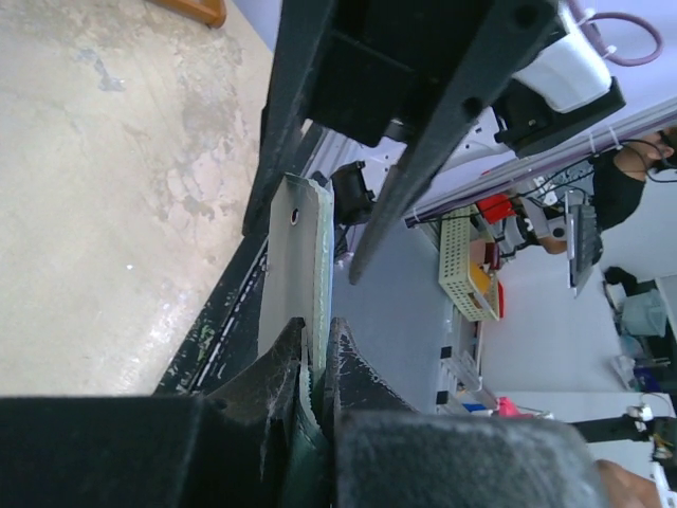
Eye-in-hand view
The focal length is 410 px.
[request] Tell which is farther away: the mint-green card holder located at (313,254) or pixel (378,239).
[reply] That's pixel (378,239).
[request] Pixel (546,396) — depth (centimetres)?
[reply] Close to 263 centimetres.
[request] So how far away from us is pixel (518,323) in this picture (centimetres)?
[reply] The camera is 317 centimetres from pixel (518,323).
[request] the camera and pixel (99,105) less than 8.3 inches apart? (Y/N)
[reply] N
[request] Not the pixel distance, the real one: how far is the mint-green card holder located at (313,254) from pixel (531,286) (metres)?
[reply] They're about 3.54 metres apart.
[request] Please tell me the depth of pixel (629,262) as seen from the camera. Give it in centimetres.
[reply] 302 centimetres.
